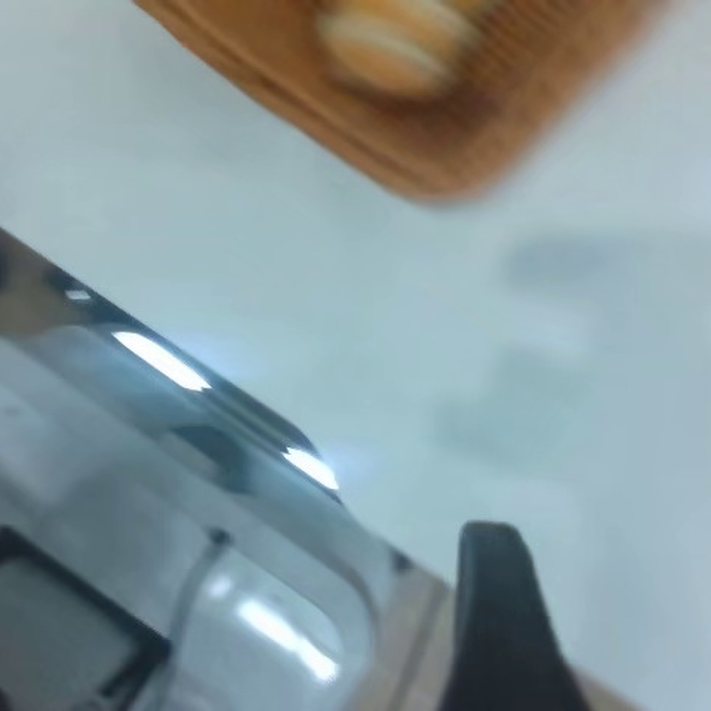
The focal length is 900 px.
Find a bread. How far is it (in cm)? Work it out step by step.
Pixel: (396, 40)
Edge pixels: (325, 48), (468, 48)
Apparent span = 468 − 325 = 143 px
True span ≈ 6.2 cm
Distance = focal length × true span / apparent span = 900 × 6.2 / 143 = 39.0 cm
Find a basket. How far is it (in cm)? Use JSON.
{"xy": [445, 162], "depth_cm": 37.6}
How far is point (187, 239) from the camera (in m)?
0.455
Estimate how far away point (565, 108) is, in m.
0.408
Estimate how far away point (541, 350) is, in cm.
43.0
